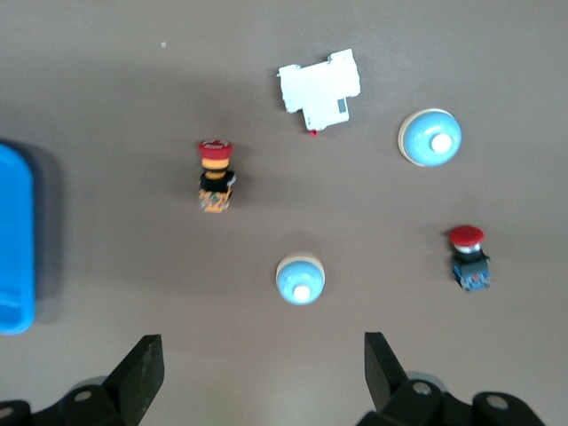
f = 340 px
the blue bell seen at (300, 279) how wide
(Unit: centimeters) Tell me briefly. Around 6.1 cm, I'd say.
What depth does the camera see the blue bell seen at (300, 279) at? (Unit: centimeters) Tell me briefly. About 42.1 cm.
